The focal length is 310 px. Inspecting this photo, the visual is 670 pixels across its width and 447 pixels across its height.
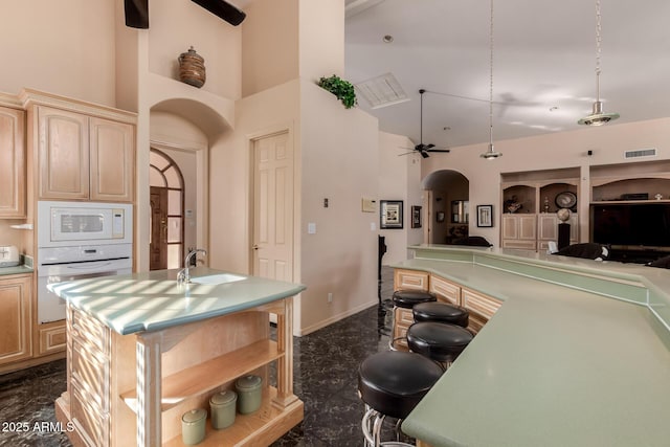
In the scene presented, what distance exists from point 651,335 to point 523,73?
4.88 meters

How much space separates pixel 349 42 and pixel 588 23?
2.96 metres

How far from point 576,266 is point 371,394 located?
1.70 m

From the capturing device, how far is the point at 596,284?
1901 millimetres

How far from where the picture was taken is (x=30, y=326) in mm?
2641

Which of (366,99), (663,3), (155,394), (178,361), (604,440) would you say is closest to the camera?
(604,440)

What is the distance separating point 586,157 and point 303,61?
269 inches

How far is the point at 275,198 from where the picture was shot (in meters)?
3.72

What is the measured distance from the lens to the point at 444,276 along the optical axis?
8.18 ft

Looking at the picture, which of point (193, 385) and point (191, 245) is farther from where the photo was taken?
point (191, 245)

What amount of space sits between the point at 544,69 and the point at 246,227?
16.4 feet

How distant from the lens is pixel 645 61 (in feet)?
14.1

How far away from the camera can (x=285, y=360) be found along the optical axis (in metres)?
1.91

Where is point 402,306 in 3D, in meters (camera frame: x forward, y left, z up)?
(2.60, -0.57, -0.70)

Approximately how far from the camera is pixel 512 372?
2.92 feet

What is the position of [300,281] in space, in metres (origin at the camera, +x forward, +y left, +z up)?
(3.42, 0.38, -0.64)

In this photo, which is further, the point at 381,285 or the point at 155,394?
the point at 381,285

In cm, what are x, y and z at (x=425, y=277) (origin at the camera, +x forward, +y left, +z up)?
(293, -86, -52)

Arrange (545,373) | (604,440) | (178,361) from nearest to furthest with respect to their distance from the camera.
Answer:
(604,440) → (545,373) → (178,361)

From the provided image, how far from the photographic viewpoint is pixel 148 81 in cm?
328

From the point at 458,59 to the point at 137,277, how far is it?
493 cm

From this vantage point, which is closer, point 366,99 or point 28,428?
point 28,428

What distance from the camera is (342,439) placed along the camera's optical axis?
5.98ft
